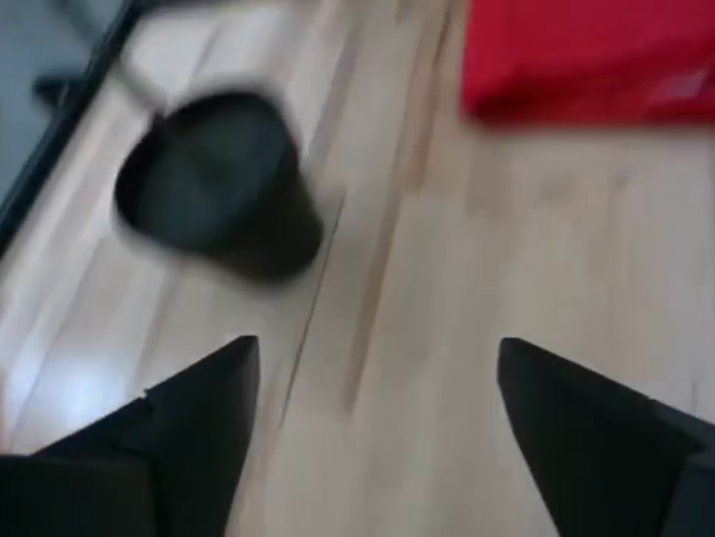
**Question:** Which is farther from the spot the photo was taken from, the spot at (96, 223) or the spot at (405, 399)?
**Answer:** spot at (96, 223)

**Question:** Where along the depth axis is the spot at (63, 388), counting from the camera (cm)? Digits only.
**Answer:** 37.1

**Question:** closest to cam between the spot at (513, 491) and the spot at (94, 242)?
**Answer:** spot at (513, 491)

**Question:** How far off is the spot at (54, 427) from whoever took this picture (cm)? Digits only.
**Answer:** 35.1

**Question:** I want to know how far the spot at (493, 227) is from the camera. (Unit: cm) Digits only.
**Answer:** 30.2

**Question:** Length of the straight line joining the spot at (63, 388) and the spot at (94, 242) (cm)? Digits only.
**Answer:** 14.5

